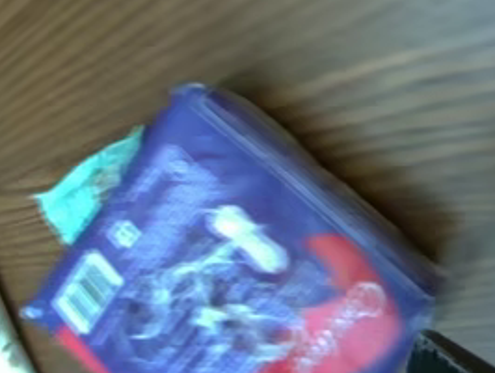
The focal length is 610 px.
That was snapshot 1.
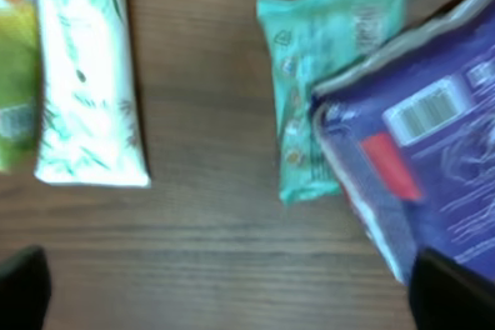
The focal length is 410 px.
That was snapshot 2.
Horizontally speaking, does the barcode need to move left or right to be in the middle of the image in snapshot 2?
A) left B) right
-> A) left
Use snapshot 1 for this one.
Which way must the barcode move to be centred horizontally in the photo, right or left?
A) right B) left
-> A) right
